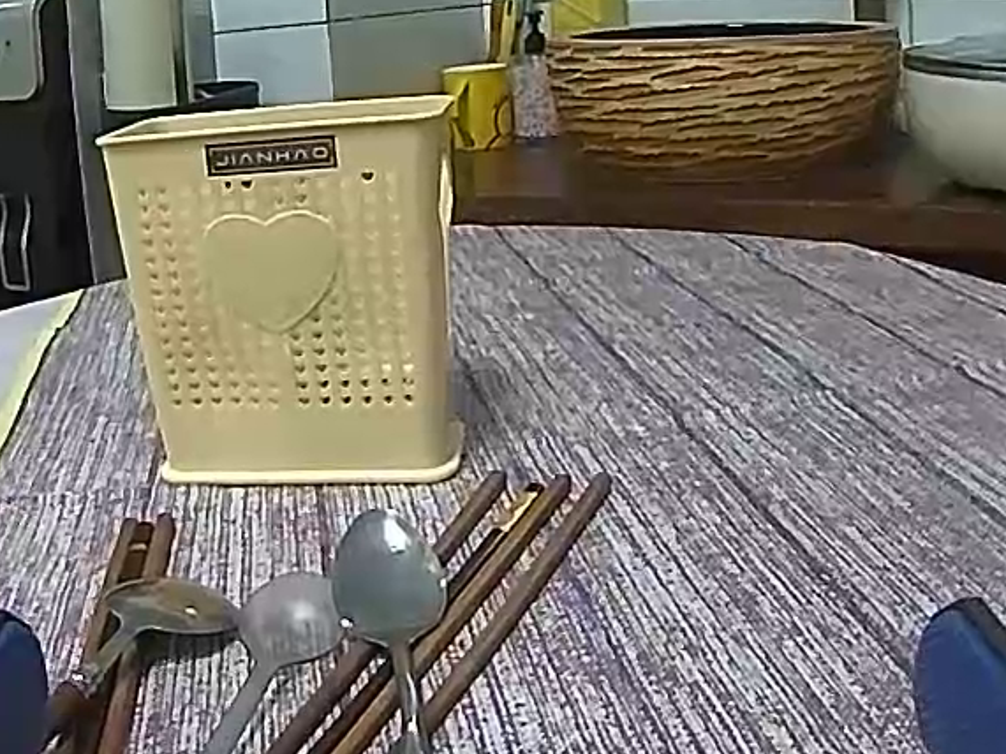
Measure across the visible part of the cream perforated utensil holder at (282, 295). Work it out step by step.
True size ≈ 13.4 cm
Opposite edges: (134, 312), (450, 286)
Size in the image = √((450 − 134)² + (312 − 286)²) = 317 px
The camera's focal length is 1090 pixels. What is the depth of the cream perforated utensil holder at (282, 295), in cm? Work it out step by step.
Depth = focal length × true size ÷ size in the image = 1090 × 13.4 ÷ 317 = 46.1 cm
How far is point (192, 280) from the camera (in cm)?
43.5
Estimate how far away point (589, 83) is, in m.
1.054
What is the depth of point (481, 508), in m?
0.423
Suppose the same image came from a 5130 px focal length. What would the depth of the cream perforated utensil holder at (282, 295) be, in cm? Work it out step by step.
Depth = focal length × true size ÷ size in the image = 5130 × 13.4 ÷ 317 = 216.9 cm
